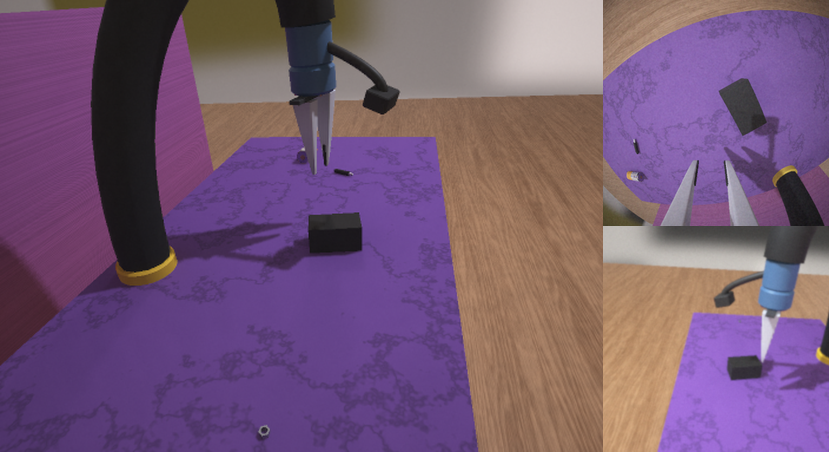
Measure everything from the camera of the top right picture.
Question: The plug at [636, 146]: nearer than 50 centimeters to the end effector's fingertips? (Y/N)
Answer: Y.

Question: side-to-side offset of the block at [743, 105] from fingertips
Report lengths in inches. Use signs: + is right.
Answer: 1.9

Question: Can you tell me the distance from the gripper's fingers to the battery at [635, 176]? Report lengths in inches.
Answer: 12.4

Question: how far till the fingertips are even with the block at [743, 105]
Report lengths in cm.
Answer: 5.9

